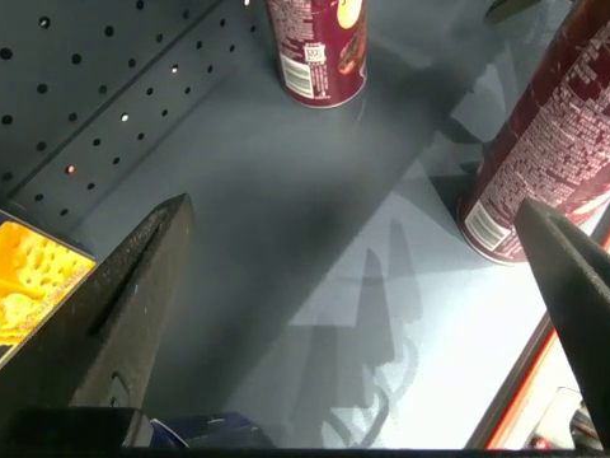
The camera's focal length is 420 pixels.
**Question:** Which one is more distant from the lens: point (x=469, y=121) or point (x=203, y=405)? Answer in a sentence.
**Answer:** Point (x=469, y=121) is the farther one.

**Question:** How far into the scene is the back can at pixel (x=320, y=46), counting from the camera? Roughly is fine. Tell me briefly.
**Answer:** Approximately 26 cm.

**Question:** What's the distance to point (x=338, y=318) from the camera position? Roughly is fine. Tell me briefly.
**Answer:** 25 cm from the camera.

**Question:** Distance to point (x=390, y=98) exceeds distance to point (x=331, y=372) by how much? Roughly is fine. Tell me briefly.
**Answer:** Around 8 cm deeper.

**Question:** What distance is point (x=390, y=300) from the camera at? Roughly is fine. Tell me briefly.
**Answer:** Roughly 25 cm from the viewpoint.

